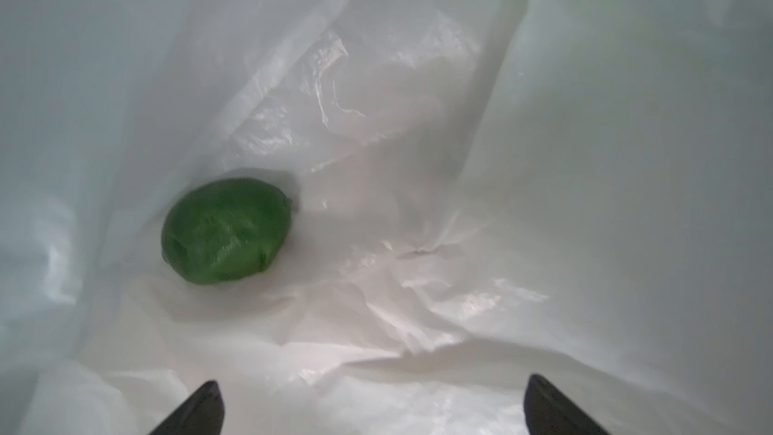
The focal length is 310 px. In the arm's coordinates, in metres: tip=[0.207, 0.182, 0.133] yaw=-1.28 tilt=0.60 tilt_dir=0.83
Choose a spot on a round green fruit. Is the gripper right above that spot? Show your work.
Round green fruit: at (226, 231)
Going straight down, the gripper lands at: (426, 301)
Gap right in the picture: about -0.122 m
Gap up in the picture: about 0.044 m
Picture right, in the arm's axes = (cos(yaw), sin(yaw)) = (cos(-1.28), sin(-1.28)) = (0.287, -0.958)
Picture up, in the arm's axes = (-sin(yaw), cos(yaw)) = (0.958, 0.287)
Move = gap right * picture right + gap up * picture up = -0.122 * (0.287, -0.958) + 0.044 * (0.958, 0.287) = (0.007, 0.130) m
New position = tip + move = (0.207, 0.182) + (0.007, 0.130) = (0.214, 0.312) m
Length of the move = sqrt(0.007^2 + 0.130^2) = 0.130 m
Lined up (within 0.02 m)? 0.130 >= 0.02, so no
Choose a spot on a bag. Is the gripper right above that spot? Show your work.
Bag: at (446, 260)
Going straight down, the gripper lands at: (426, 301)
Gap right in the picture: about 0.013 m
Gap up in the picture: about 0.025 m
Picture right, in the arm's axes = (cos(yaw), sin(yaw)) = (cos(-1.28), sin(-1.28)) = (0.287, -0.958)
Picture up, in the arm's axes = (-sin(yaw), cos(yaw)) = (0.958, 0.287)
Move = gap right * picture right + gap up * picture up = 0.013 * (0.287, -0.958) + 0.025 * (0.958, 0.287) = (0.028, -0.005) m
New position = tip + move = (0.207, 0.182) + (0.028, -0.005) = (0.235, 0.177) m
Length of the move = sqrt(0.028^2 + (-0.005)^2) = 0.028 m
Lined up (within 0.02 m)? 0.028 >= 0.02, so no
